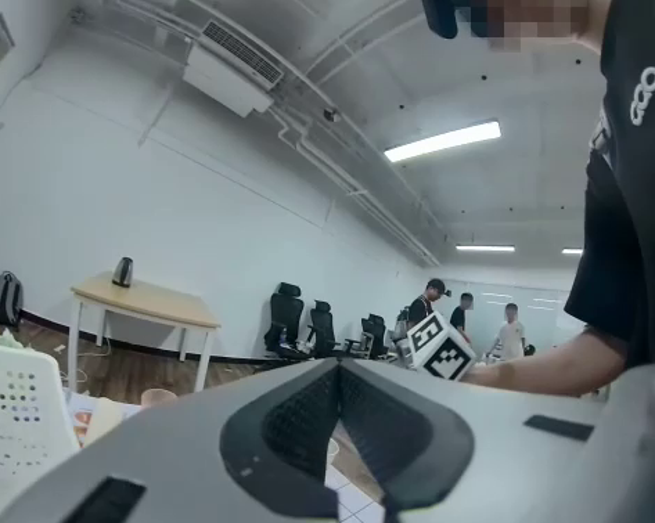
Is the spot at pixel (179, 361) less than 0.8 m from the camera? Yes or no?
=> no
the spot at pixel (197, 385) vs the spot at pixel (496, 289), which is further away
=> spot at pixel (496, 289)
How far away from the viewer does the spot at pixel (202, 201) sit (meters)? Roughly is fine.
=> 2.1
